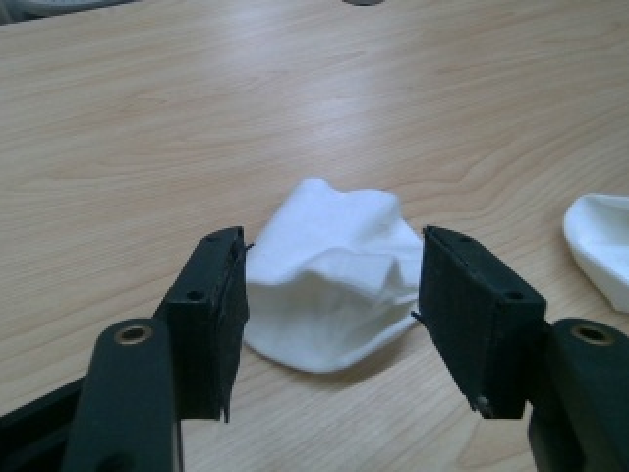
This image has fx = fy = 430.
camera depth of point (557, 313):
20.5 cm
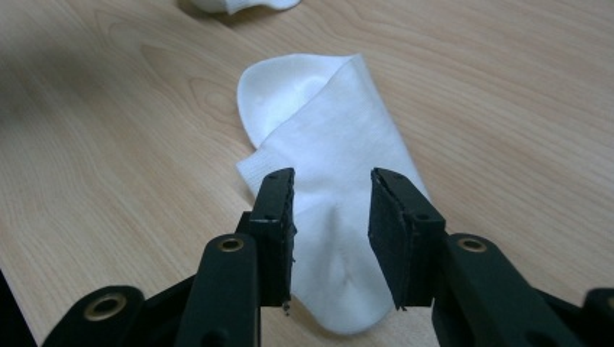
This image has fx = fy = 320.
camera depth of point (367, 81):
15.9 cm
